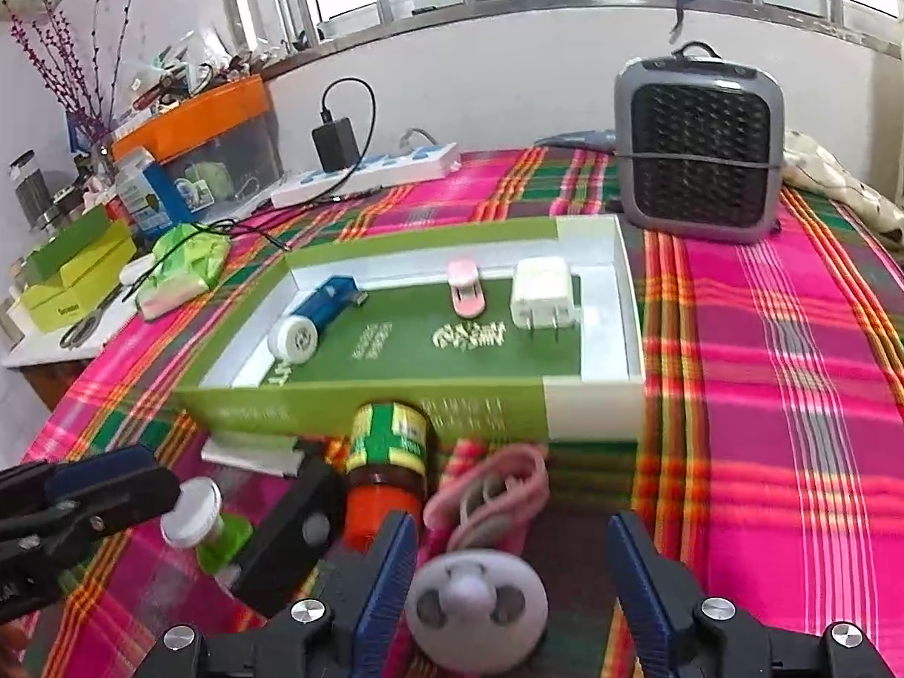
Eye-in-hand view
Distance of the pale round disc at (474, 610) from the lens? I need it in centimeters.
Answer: 12.7 cm
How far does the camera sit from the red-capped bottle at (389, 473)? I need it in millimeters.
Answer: 155 mm
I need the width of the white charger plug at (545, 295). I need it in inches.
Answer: 1.3 in
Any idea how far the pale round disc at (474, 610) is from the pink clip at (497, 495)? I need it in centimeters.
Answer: 4.8 cm
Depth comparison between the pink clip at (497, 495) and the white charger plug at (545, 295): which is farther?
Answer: the white charger plug
